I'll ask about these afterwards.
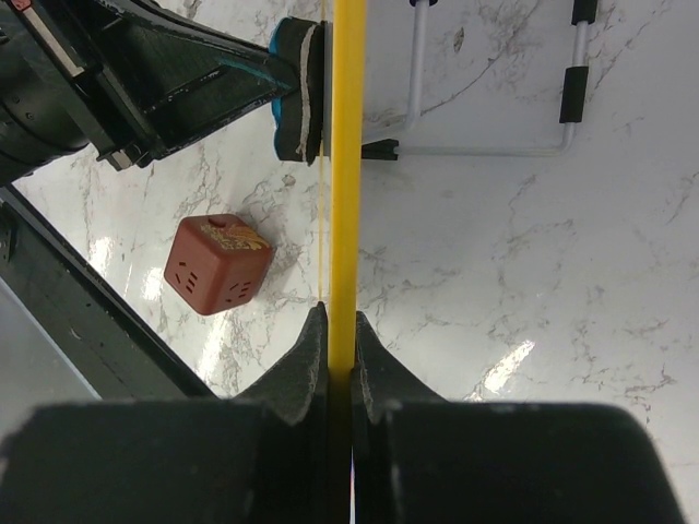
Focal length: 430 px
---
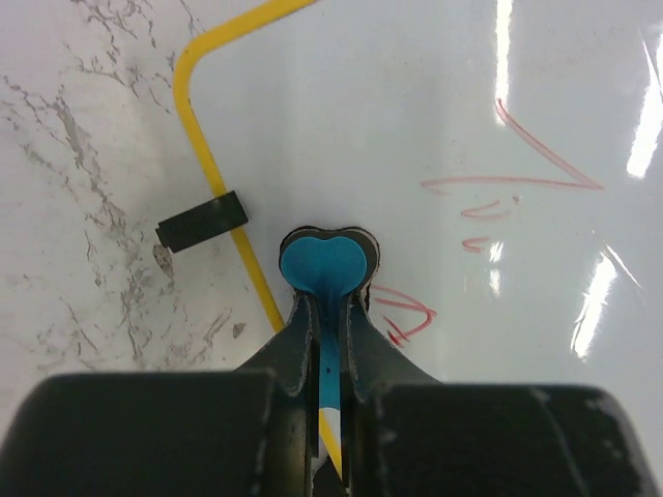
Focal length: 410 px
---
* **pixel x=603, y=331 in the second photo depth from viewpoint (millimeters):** 188
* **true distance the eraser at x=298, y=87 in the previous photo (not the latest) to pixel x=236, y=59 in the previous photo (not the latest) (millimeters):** 33
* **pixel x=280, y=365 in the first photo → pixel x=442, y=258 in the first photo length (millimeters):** 194
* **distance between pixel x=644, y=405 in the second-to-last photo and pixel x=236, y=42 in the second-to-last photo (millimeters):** 288
